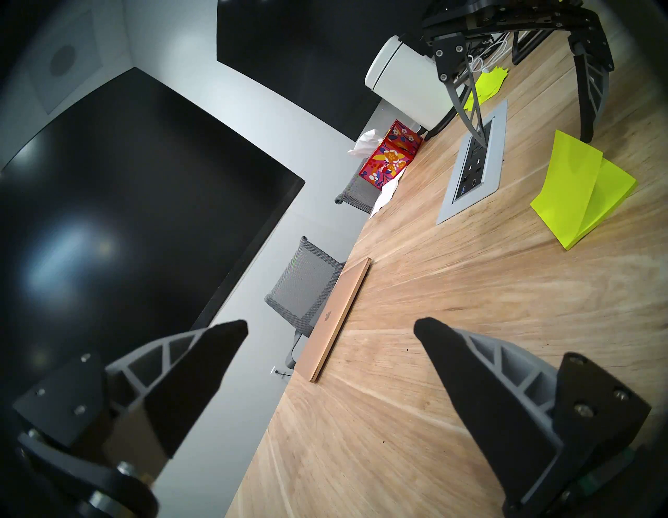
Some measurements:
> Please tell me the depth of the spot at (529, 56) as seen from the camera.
14.9 inches
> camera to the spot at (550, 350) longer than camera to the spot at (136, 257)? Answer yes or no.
no
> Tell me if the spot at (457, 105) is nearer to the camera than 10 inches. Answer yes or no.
yes
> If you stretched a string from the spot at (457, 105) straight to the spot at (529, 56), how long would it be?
17.1 inches
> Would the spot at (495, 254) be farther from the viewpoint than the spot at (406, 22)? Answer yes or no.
no
